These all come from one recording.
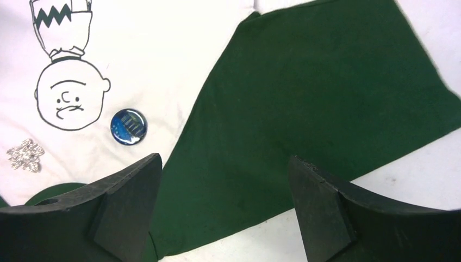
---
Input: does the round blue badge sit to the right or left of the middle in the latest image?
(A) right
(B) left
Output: (B)
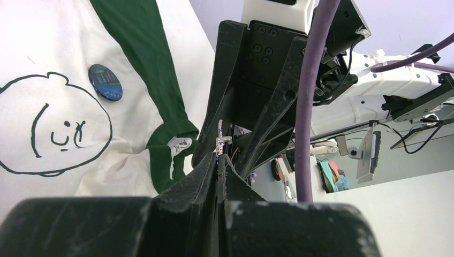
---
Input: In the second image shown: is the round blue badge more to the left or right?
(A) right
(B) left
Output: (B)
